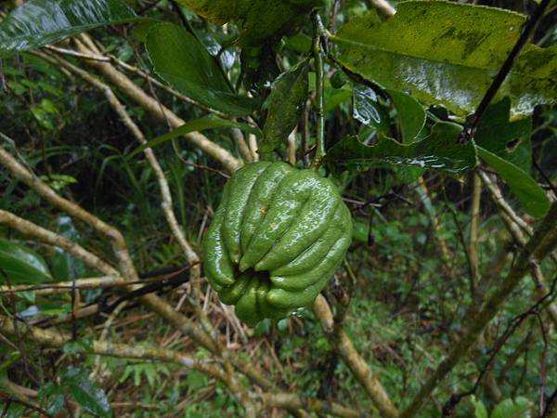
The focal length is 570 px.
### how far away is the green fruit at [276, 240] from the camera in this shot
roughly 35.9 centimeters

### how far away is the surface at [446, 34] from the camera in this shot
roughly 37.5 centimeters

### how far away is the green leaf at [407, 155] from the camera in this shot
roughly 36.0 centimeters

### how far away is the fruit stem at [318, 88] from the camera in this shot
roughly 38.6 centimeters

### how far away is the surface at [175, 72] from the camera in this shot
roughly 37.7 centimeters

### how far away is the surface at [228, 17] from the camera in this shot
roughly 35.6 centimeters

